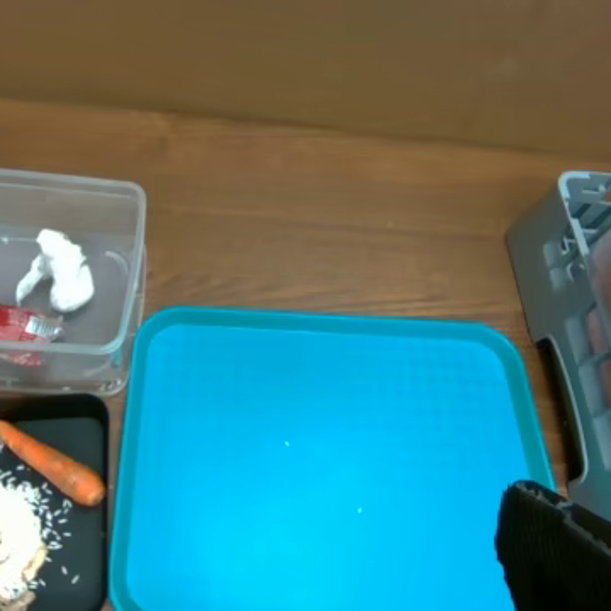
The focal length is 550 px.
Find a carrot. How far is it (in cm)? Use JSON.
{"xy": [68, 474], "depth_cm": 48.0}
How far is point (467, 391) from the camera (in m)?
0.580
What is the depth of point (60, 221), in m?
0.587
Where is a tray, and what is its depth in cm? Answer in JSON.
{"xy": [331, 435], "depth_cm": 54.1}
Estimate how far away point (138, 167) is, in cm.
68.9
